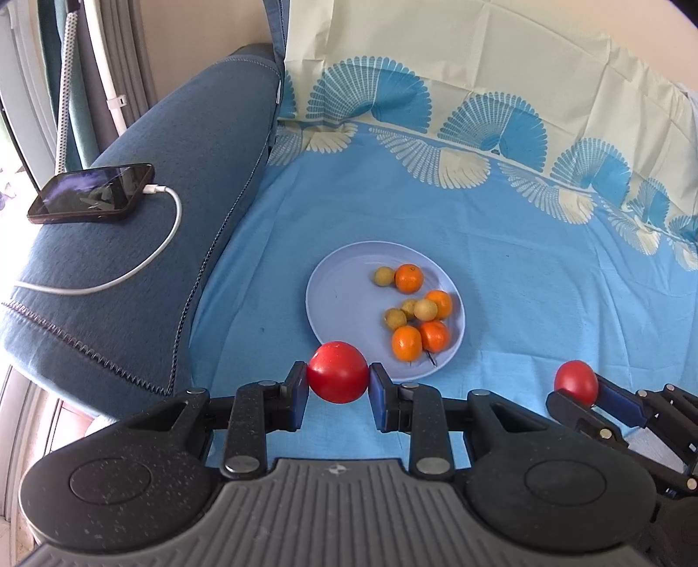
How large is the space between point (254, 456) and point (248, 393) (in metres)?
0.03

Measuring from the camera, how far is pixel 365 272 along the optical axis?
1.361 feet

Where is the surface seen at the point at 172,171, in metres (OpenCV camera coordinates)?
(-0.184, -0.132, 0.304)

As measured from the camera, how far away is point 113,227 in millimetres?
239

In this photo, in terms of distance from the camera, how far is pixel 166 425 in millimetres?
76

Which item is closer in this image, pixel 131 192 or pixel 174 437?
pixel 174 437

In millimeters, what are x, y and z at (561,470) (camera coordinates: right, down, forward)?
(47, 38, 49)

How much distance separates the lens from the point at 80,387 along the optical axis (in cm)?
18.0

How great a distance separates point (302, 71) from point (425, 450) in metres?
0.64

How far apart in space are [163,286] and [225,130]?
0.25 metres

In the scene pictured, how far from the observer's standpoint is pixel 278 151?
0.57m

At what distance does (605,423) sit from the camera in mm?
112

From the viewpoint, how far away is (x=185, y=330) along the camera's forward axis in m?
0.33

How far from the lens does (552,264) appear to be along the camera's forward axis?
0.47 meters

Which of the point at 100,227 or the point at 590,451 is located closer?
the point at 590,451

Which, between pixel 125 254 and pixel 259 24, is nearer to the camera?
pixel 125 254

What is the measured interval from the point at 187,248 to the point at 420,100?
1.722ft

